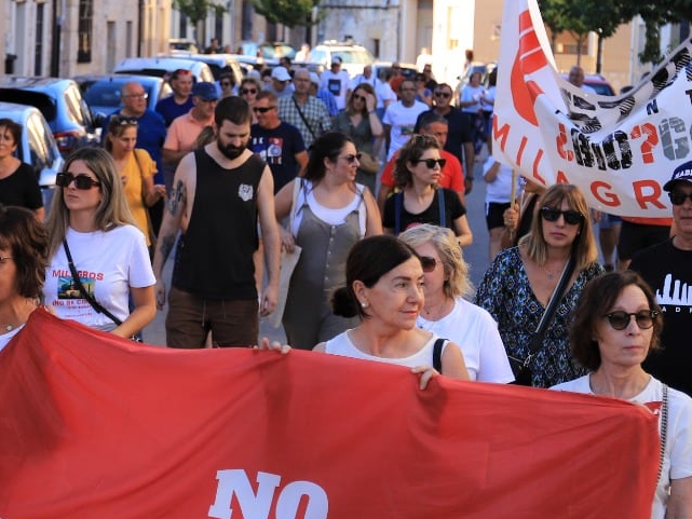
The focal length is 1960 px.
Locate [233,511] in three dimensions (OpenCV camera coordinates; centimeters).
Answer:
(-29, 65, 507)

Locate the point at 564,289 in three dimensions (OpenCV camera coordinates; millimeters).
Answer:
(786, 108, 7175)

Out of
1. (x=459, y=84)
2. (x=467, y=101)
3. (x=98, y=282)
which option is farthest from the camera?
(x=459, y=84)

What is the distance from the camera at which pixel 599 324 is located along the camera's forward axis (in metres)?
5.52

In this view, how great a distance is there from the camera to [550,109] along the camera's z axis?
35.1 feet

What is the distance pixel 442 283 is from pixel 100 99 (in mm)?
22121

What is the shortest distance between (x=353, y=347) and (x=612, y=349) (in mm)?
712

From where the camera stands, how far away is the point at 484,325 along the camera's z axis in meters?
6.06

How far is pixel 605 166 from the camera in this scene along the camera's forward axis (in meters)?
10.4

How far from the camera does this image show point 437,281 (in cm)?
626

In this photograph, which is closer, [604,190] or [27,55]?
[604,190]

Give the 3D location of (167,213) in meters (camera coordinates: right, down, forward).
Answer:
(-0.90, -0.23, 9.87)

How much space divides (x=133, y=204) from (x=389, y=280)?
7158 millimetres

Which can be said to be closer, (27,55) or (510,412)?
(510,412)

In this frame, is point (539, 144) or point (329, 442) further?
point (539, 144)

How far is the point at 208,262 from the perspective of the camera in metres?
9.41

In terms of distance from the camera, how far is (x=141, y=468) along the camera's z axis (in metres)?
5.10

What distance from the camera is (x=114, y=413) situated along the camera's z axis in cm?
515

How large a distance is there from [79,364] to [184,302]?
169 inches

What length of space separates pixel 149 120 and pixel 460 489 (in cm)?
1251

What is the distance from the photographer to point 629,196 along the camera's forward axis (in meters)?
10.3

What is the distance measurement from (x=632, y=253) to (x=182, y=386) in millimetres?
6767

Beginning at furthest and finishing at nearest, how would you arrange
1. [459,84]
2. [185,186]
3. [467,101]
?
[459,84] → [467,101] → [185,186]
